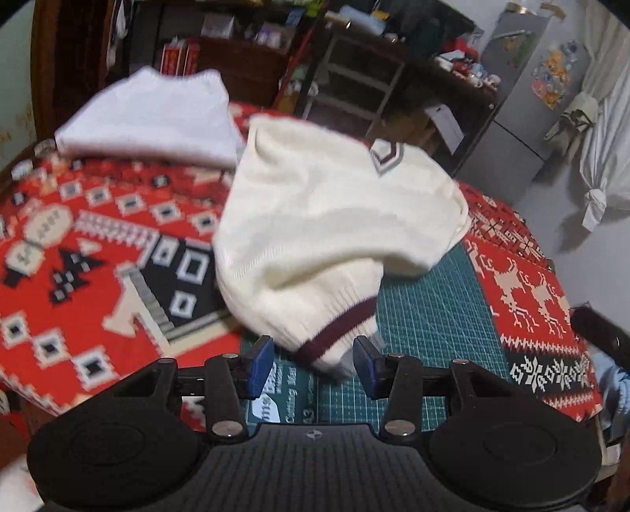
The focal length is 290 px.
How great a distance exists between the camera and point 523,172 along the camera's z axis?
1.394 metres

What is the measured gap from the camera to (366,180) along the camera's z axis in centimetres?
37.4

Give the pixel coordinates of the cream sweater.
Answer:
(335, 220)

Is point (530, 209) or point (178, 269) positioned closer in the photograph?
point (178, 269)

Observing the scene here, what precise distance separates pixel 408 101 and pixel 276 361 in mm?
1782

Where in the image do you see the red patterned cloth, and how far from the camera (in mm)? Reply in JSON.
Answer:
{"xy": [79, 256], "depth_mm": 192}

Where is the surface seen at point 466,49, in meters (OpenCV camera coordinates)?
(0.941, -1.387, 1.209)

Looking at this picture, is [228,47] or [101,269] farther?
[228,47]

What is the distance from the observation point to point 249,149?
0.983 feet

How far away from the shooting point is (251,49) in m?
1.184

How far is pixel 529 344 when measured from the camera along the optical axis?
12.68 inches

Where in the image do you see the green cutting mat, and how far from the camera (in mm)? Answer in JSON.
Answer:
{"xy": [433, 315], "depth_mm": 290}

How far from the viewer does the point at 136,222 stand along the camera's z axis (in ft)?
0.775

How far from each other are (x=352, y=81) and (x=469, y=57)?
734 millimetres

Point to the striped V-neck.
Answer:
(386, 157)

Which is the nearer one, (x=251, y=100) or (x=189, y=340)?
(x=189, y=340)

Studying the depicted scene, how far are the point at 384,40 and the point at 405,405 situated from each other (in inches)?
61.51

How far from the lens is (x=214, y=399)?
0.073 m

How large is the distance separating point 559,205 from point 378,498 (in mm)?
1900

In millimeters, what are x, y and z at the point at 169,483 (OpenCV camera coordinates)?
(-28, 40, 40)

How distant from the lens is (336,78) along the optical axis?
4.828ft
